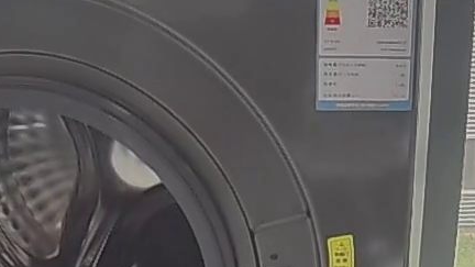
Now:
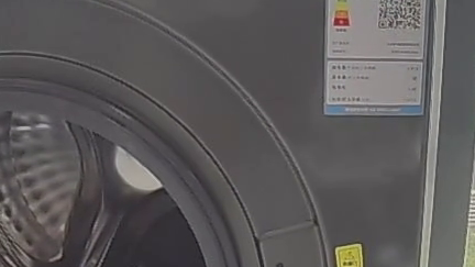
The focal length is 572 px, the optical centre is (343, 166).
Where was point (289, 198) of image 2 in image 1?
[283, 191]
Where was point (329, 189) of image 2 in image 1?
[321, 183]
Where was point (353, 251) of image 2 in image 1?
[344, 242]
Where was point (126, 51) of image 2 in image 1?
[126, 49]
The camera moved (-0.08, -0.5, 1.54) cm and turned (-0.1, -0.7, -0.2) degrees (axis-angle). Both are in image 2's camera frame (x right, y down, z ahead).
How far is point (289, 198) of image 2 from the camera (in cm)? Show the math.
In image 1: (283, 191)
Lens distortion: small
Without the rotation = (283, 191) rotated by (0.1, 0.7, 0.2) degrees = (290, 190)
Parallax in y = 190 - 198 = -8 px, too small to triangulate
Depth ≈ 39.9 cm
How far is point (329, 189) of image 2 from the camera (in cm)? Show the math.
In image 1: (321, 183)
Lens distortion: small
Without the rotation = (321, 183) rotated by (0.1, 0.7, 0.2) degrees = (328, 182)
Parallax in y = 182 - 189 = -7 px, too small to triangulate
Depth ≈ 39.2 cm
